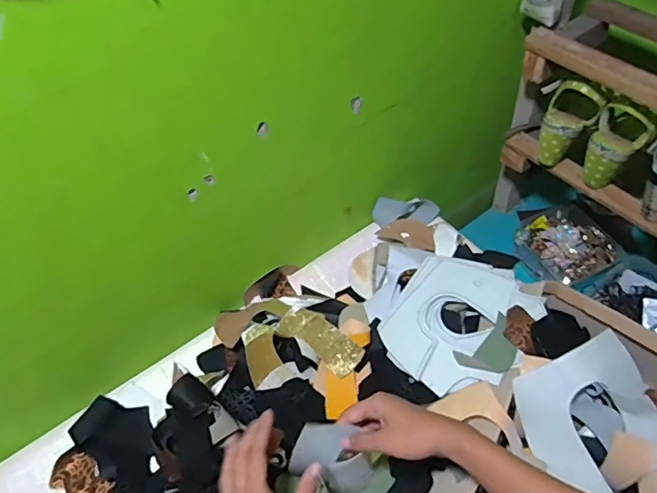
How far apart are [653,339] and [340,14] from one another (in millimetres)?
566

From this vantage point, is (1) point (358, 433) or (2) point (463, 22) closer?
(1) point (358, 433)

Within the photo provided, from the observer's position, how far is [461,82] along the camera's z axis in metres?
0.862

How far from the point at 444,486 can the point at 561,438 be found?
0.485ft

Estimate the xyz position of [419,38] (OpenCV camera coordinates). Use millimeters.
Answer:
(139, -316, 749)

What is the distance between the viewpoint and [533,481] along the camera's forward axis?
1.433 ft

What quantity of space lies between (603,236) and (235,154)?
729 millimetres

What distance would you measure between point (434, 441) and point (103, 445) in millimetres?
447

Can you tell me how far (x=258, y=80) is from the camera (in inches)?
24.30

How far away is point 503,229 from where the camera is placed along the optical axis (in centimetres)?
111.4

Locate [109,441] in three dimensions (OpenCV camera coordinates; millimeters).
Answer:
(-282, 251, 705)

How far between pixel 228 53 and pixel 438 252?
45.8 centimetres

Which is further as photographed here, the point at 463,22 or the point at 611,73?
the point at 463,22

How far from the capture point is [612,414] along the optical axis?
1.940 ft

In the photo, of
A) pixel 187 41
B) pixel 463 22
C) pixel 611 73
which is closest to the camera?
pixel 187 41

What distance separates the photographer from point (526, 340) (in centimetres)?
63.4

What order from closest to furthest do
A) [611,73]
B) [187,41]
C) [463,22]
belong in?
[187,41]
[611,73]
[463,22]

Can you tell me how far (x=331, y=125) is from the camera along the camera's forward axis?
72.5cm

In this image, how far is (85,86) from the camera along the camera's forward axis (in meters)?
0.494

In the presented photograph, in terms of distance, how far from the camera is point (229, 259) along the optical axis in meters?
0.773

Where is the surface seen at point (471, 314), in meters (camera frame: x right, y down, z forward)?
(0.209, 0.098, 0.735)

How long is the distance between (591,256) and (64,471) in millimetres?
909

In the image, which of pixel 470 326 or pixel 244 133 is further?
pixel 470 326
